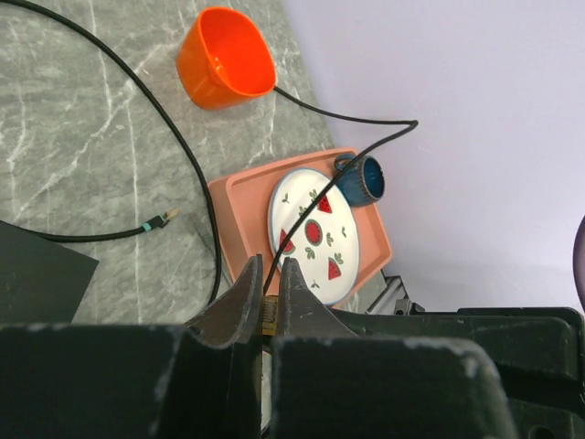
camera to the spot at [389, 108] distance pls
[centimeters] 64
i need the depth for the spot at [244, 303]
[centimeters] 9
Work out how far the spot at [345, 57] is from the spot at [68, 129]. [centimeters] 50
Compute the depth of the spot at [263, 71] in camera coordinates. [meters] 0.48
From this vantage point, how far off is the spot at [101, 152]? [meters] 0.36
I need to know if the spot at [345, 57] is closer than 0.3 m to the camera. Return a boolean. False
